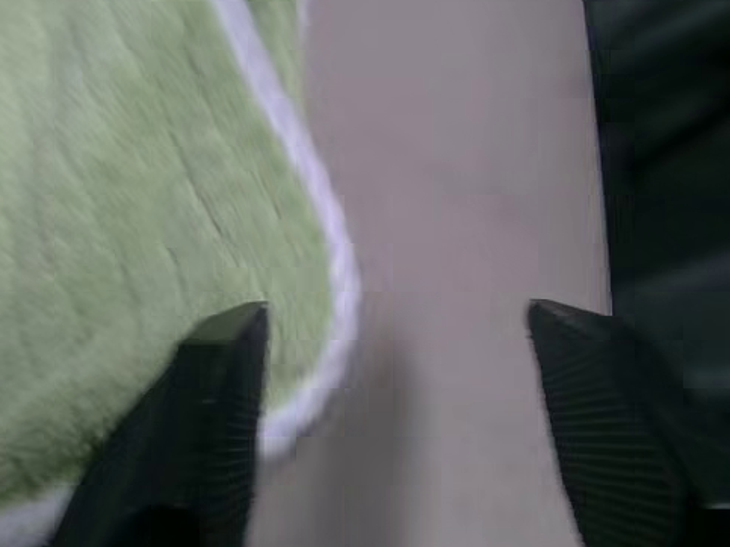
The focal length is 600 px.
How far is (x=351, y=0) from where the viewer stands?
175 mm

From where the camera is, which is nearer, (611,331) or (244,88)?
(611,331)

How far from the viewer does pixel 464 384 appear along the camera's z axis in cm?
13.9

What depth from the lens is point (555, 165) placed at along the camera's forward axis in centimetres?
16.0

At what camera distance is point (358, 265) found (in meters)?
0.145

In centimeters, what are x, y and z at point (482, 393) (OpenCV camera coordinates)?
(2.7, 2.8, 13.8)

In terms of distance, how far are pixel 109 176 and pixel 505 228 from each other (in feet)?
0.327

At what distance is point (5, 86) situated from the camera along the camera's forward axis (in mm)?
156

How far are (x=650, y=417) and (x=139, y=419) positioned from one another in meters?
0.058

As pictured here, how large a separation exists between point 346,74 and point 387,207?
0.042 meters

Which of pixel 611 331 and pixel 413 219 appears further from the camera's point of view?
pixel 413 219

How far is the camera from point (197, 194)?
0.143 meters

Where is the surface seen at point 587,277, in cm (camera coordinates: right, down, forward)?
(5.5, 0.1, 15.0)

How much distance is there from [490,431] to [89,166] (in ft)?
0.378

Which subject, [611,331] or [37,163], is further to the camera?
[37,163]

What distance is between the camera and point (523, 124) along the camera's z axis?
164mm

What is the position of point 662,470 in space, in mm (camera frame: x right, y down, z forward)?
(31, 21, 63)

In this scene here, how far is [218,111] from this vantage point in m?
0.154

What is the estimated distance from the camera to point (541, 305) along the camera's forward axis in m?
0.106

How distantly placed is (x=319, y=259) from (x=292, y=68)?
0.188ft

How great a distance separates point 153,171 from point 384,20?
3.19 inches
